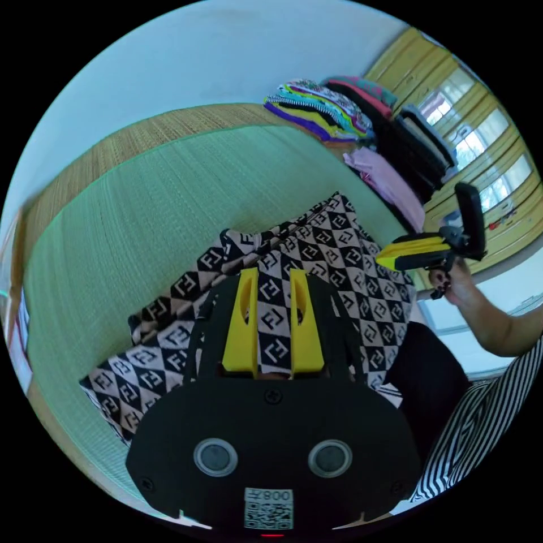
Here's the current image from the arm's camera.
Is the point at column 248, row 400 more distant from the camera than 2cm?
yes

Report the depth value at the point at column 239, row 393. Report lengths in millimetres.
47mm

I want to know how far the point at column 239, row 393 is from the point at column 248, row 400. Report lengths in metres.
0.004m

